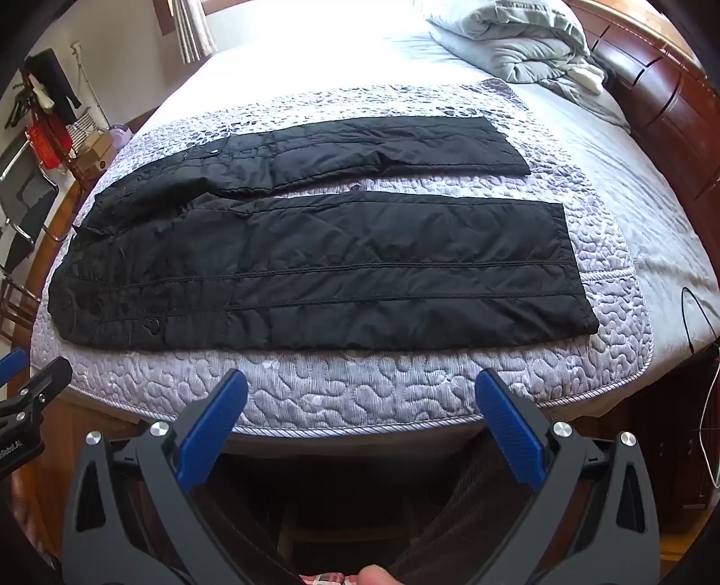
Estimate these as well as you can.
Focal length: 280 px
**Say the depth of the point at (518, 144).**
429 mm

**Estimate the distance that separates the point at (240, 94) and the point at (483, 176).**
764 mm

**camera to the point at (290, 165) distance pls**
386 mm

**Give an estimate of the distance between the point at (518, 144) and the point at (200, 396).**
667 mm

**Of the point at (396, 418) and the point at (496, 239), which has the smaller depth?**
the point at (396, 418)

**What's the range from the camera to the point at (200, 396)?**
250 mm

**Is the point at (240, 94) less than 1400 mm out from the lens? Yes or no?**
yes

